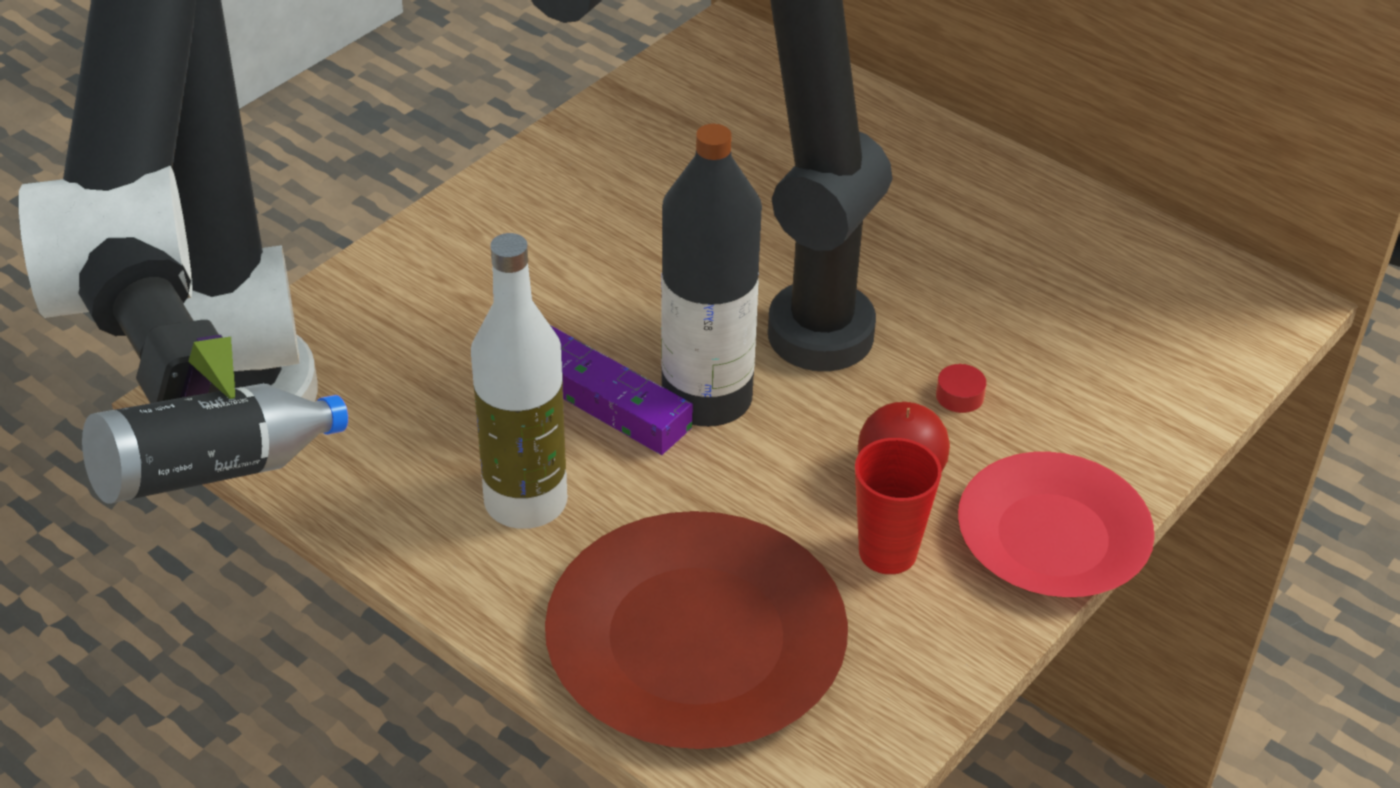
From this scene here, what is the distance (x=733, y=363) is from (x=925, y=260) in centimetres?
32.3

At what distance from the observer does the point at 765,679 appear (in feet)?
5.508

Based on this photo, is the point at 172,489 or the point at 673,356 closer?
the point at 172,489

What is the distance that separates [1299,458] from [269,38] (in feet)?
7.208

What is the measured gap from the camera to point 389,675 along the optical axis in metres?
2.786

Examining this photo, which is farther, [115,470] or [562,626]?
[562,626]

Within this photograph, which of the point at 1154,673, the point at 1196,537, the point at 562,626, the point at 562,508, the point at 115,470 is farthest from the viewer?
the point at 1154,673

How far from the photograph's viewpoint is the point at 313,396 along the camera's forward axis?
190.0cm

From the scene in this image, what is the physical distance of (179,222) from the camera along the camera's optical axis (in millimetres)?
1667

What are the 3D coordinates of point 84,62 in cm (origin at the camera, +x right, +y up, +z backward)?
(-50.7, 27.3, -164.9)

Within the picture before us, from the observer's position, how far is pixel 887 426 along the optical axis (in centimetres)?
179.6

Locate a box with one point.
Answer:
[622, 396]

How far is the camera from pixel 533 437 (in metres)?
1.722

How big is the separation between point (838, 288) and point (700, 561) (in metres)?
0.312

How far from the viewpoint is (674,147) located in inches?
86.71

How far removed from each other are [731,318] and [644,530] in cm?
20.6

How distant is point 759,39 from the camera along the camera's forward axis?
2.353 meters

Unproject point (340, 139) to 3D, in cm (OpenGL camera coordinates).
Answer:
(-65.5, 46.4, -365.2)
